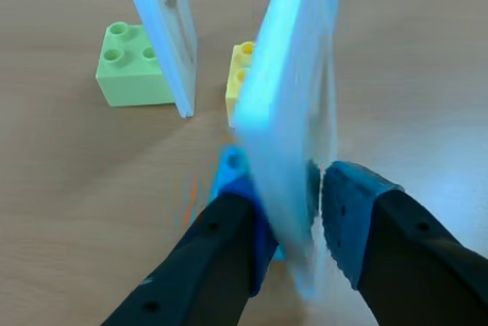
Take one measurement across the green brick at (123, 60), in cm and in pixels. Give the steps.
Actual size ≈ 3.5 cm
Opposite edges: (109, 27), (141, 104)
Apparent size = sqrt((141 - 109)^2 + (104 - 27)^2) = 83 px
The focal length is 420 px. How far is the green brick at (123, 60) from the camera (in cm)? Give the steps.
Distance from the camera = focal length * actual size / apparent size = 420 * 3.5 / 83 = 17.7 cm
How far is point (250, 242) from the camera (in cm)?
12.2
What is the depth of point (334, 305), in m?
0.142
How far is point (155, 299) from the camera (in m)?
0.083
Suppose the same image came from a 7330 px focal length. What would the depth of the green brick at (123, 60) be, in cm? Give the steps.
Distance from the camera = focal length * actual size / apparent size = 7330 * 3.5 / 83 = 309.1 cm
